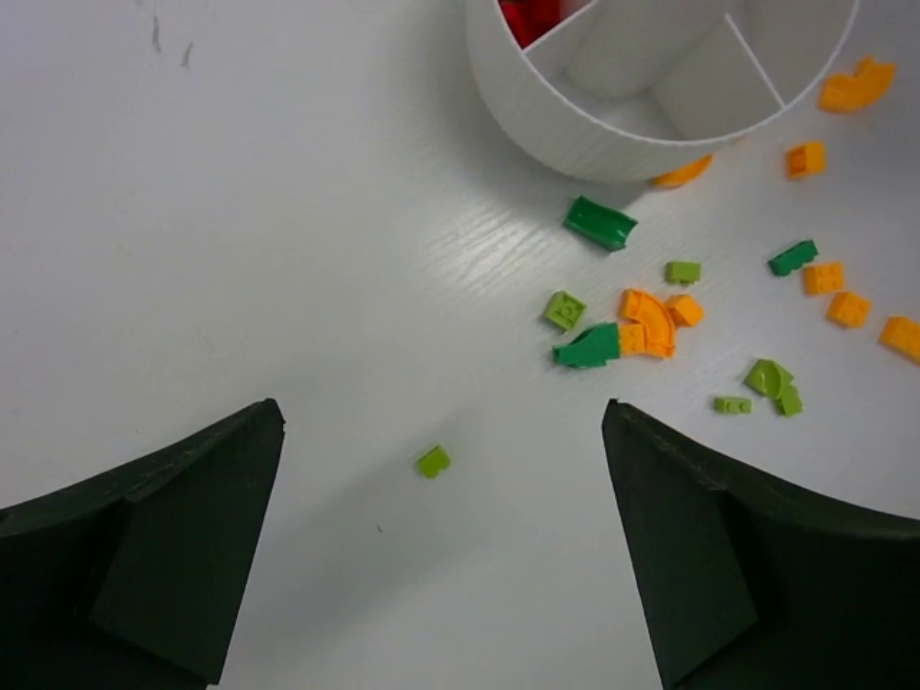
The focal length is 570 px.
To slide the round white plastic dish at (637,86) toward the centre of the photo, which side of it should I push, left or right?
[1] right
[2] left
[1] right
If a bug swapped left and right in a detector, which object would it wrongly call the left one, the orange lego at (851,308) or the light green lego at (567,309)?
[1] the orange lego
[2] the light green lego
[1] the orange lego
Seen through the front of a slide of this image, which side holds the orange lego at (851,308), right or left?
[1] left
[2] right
[2] right
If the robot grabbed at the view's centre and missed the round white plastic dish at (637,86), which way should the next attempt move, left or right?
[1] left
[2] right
[2] right
